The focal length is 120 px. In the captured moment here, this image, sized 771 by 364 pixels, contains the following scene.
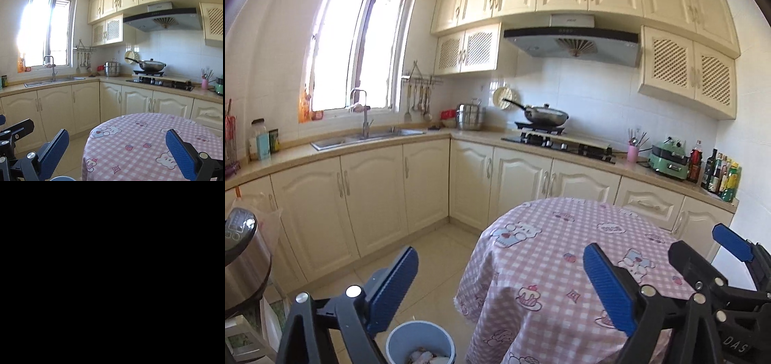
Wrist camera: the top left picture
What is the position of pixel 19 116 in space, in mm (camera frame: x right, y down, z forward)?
(-965, 250, 978)

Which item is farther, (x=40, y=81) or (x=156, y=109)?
(x=40, y=81)

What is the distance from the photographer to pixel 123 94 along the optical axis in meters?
1.409

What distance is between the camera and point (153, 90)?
112.7 cm

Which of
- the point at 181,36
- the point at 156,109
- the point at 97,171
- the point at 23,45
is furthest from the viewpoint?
the point at 23,45

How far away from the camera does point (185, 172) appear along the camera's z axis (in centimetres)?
6.4

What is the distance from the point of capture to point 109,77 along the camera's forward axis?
68.94 inches

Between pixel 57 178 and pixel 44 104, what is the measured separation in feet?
2.631

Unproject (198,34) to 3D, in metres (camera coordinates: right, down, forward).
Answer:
(1.081, -0.726, 1.117)

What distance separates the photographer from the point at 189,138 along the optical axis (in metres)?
0.394

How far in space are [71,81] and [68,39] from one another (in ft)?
3.378

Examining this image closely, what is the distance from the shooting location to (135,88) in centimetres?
127.9

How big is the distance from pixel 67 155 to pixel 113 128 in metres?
1.026

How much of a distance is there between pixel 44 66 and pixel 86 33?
97.2 centimetres

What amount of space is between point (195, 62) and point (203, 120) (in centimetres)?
79.4

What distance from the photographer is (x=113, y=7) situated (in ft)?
4.910

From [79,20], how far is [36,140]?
1.990 m

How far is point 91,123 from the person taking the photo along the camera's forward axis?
5.584ft

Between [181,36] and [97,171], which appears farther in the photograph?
[181,36]

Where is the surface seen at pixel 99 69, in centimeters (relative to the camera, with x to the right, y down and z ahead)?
(-21.3, -38.9, 218.1)

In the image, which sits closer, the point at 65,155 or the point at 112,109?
the point at 65,155

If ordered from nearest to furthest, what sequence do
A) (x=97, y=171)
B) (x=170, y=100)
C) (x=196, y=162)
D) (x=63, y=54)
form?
(x=196, y=162) < (x=97, y=171) < (x=170, y=100) < (x=63, y=54)

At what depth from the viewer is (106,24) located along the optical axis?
1.810 metres
